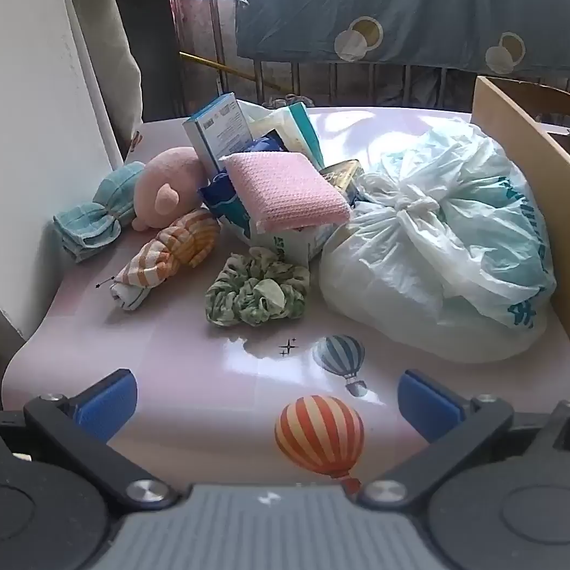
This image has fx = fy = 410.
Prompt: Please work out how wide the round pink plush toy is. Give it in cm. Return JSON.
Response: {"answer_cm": 8.4}

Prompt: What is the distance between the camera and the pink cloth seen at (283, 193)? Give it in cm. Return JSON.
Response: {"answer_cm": 30.6}

